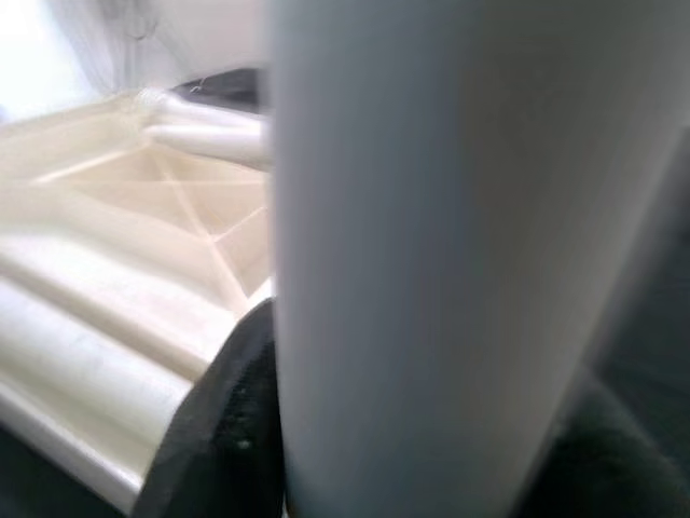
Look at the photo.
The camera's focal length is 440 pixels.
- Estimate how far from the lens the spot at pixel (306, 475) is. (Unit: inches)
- 2.4 inches
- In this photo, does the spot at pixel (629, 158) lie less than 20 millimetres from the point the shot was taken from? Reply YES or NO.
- NO
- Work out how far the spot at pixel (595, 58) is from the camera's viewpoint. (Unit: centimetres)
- 3.9 centimetres
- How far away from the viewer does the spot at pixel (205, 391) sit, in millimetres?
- 62 millimetres
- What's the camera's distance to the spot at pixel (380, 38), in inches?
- 1.6 inches
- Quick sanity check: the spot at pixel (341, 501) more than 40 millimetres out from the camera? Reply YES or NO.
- YES
